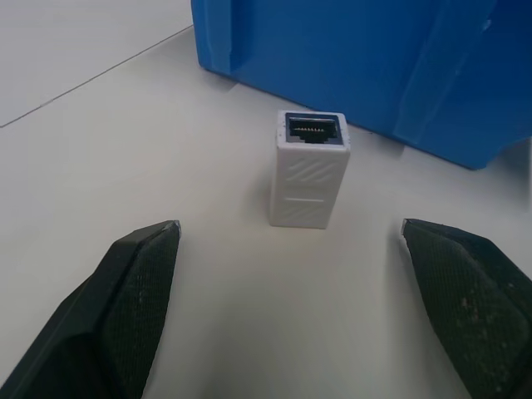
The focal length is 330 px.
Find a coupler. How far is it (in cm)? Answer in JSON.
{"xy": [310, 169], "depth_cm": 9.3}
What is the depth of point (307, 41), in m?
0.133
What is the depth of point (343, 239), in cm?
11.0
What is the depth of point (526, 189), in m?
0.135
